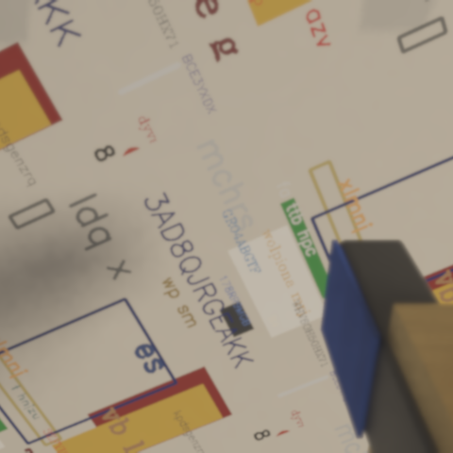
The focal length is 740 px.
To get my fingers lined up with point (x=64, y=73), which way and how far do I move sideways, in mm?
left: 18 mm
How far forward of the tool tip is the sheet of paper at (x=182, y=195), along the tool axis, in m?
0.045 m
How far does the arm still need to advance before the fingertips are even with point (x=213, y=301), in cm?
4.5 cm
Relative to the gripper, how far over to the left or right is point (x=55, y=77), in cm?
left: 2.0 cm
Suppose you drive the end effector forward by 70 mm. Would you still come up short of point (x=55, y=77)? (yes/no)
no
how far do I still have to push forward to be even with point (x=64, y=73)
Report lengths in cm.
4.4 cm
